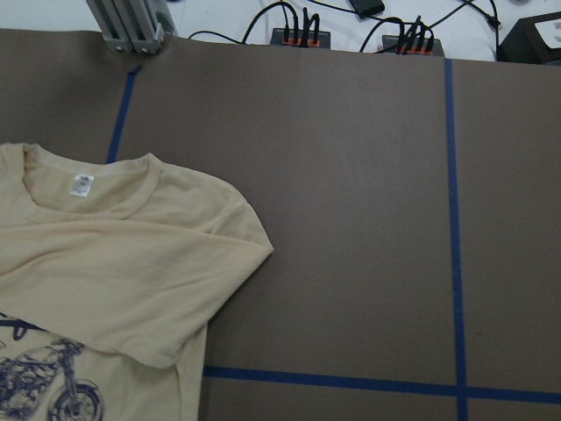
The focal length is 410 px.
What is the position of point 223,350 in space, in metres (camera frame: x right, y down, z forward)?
(-0.058, 0.142, 0.407)

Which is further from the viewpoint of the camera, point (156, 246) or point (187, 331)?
point (156, 246)

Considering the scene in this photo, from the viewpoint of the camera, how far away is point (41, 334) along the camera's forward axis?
1.342ft

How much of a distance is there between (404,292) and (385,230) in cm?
7.0

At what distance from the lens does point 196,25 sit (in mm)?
673

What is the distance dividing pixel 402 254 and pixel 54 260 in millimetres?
374

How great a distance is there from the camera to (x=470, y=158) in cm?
47.9

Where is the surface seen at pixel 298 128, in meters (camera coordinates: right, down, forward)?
(0.020, -0.098, 0.489)

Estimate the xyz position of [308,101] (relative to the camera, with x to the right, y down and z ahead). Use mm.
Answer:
(34, -134, 502)

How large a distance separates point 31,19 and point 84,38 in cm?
23.0

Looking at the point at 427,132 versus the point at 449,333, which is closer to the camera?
the point at 449,333

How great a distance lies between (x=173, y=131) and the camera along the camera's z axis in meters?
0.49

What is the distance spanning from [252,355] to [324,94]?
318 millimetres

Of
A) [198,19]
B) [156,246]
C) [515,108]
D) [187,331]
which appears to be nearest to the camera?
[187,331]

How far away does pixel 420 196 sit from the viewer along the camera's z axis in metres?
0.46

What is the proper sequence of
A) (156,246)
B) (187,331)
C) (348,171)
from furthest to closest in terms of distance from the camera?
(348,171) → (156,246) → (187,331)

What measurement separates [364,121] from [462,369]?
0.29 meters

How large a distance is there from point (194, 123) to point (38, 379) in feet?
1.03

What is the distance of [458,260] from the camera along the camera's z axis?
43.9 cm

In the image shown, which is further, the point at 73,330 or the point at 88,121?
the point at 88,121

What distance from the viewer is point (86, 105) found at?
49.6 centimetres

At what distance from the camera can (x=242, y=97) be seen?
502mm

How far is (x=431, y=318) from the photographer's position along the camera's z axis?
41.9cm
